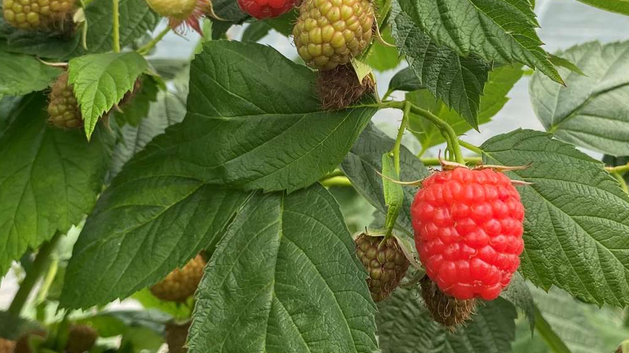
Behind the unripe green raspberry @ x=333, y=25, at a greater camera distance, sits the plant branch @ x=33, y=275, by 10.0 cm.
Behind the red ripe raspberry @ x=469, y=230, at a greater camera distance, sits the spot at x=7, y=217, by 5.1 cm.
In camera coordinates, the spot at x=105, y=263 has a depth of 21.7 cm.
